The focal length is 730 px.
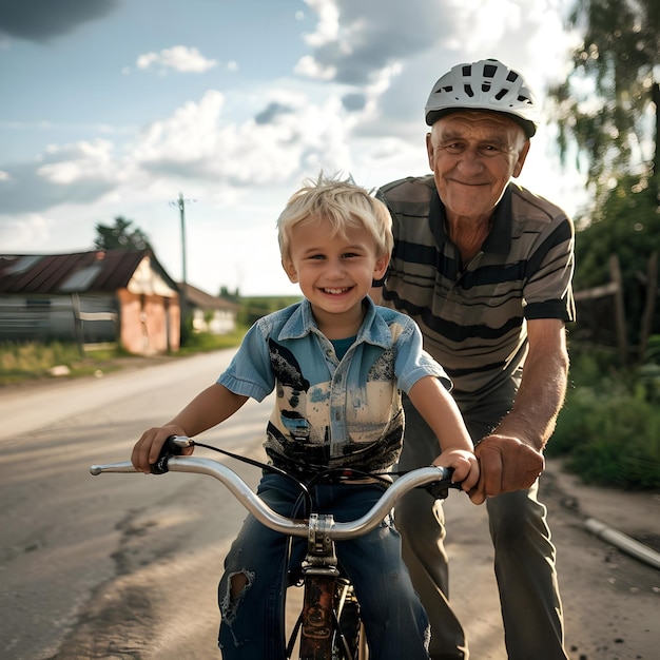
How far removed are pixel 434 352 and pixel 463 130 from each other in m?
0.93

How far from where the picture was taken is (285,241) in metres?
2.17

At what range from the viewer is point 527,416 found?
2227 millimetres

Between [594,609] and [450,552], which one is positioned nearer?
[594,609]

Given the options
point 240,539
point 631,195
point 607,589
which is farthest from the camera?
point 631,195

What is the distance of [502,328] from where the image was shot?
2967 mm

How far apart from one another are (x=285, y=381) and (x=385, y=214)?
0.58 metres

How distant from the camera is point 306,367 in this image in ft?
6.98

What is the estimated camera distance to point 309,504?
181 centimetres

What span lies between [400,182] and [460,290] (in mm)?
572

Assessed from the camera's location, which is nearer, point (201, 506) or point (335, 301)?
point (335, 301)

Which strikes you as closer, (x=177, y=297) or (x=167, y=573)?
(x=167, y=573)

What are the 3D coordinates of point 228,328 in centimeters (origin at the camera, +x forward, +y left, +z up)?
(6216, 862, 13)

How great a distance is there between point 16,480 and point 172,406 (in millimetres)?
4237

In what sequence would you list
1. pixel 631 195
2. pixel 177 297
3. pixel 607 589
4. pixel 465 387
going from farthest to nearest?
pixel 177 297
pixel 631 195
pixel 607 589
pixel 465 387

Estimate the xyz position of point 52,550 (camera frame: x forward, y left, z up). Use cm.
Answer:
(426, 161, -128)

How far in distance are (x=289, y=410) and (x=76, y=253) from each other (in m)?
26.1

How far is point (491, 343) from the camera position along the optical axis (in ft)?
9.95

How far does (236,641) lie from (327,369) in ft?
2.48

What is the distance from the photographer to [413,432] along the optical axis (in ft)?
10.0

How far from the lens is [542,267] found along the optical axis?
272cm

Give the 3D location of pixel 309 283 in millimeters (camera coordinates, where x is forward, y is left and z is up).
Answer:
(2096, 59, 134)

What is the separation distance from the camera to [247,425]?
891cm
